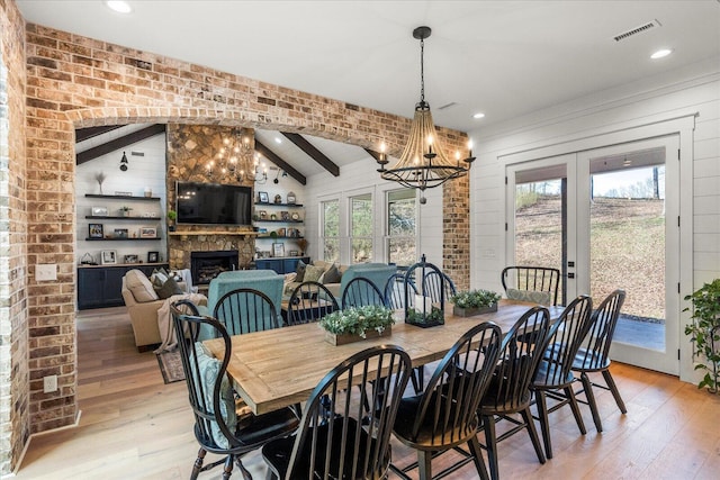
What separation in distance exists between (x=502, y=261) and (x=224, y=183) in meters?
5.96

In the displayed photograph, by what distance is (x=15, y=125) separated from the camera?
7.47 ft

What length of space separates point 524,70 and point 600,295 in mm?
2548

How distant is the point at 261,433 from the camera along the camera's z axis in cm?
178

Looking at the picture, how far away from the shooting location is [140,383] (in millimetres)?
3475

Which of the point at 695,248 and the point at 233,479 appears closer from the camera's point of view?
the point at 233,479

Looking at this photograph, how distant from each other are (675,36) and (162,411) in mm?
5002

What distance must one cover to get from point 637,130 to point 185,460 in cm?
485

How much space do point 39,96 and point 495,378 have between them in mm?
3700

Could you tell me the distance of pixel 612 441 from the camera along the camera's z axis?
8.12 ft

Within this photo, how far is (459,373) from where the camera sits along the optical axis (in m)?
2.74

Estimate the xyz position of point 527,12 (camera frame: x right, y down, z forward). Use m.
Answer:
(1.16, -1.58, 2.57)

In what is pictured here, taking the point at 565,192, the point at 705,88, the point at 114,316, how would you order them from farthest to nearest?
the point at 114,316
the point at 565,192
the point at 705,88

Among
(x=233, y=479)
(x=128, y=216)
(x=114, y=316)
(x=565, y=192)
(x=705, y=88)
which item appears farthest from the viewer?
(x=128, y=216)

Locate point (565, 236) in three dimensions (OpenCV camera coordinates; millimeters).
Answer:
(2428, -40, 4375)

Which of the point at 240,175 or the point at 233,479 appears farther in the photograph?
the point at 240,175

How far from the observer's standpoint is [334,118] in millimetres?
4145

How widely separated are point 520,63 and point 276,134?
626 centimetres

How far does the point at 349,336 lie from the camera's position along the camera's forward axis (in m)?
2.17

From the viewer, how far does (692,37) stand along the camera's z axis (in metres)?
2.92

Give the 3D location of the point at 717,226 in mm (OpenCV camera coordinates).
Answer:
(3136, -119, 3248)

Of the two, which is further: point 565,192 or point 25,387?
point 565,192

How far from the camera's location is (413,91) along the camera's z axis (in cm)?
394
